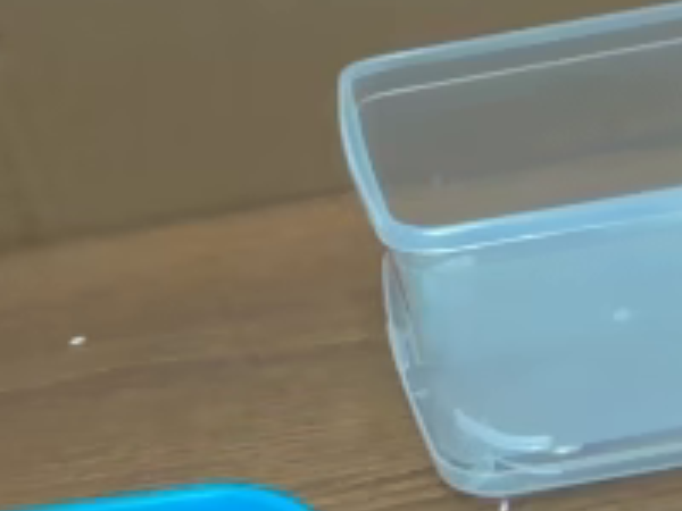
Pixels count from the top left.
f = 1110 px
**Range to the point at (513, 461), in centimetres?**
I'd estimate 38.8 centimetres.

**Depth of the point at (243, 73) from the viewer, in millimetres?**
The point at (243, 73) sits about 604 millimetres away.

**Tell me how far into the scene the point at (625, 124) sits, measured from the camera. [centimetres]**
Maybe 50.5 centimetres.

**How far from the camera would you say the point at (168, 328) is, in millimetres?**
Estimated at 531 millimetres.

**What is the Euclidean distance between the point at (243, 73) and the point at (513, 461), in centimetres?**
The distance is about 29.8 centimetres.

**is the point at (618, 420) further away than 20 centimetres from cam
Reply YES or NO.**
YES.

